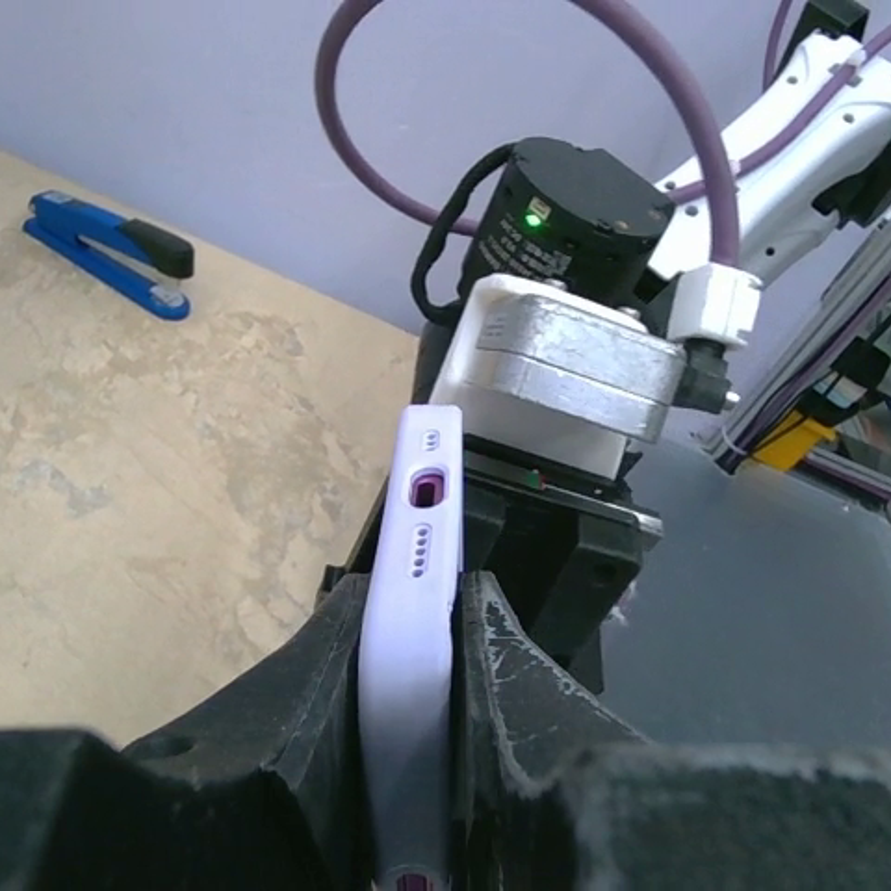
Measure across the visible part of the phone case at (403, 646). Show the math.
True span ≈ 1.2 cm
Edge pixels: (361, 645), (451, 649)
Span in the image = √((451 - 361)² + (649 - 645)²) = 90 px
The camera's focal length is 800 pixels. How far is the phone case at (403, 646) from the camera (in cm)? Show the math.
Depth = focal length × true span / span in the image = 800 × 1.2 / 90 = 10.7 cm
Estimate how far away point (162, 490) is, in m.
0.54
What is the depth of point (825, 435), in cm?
90.8
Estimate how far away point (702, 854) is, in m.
0.03
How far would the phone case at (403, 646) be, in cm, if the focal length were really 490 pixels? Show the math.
Depth = focal length × true span / span in the image = 490 × 1.2 / 90 = 6.5 cm
